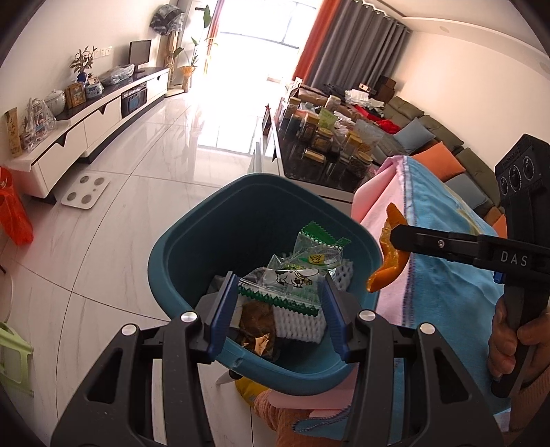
The open teal bin at (179, 248) lies at a distance from the grey sofa at (430, 127) of about 104 inches.
The estimated depth of the dark coffee table at (309, 172) from the camera is 35 inches.
The blue cloth at (443, 275) lies at a distance from the brown crumpled wrapper at (256, 323) of about 8 inches.
Of the two, the grey sofa at (430, 127) and the blue cloth at (443, 275), the farther is the grey sofa.
The scene depth at the spot at pixel (275, 186) is 10 inches.
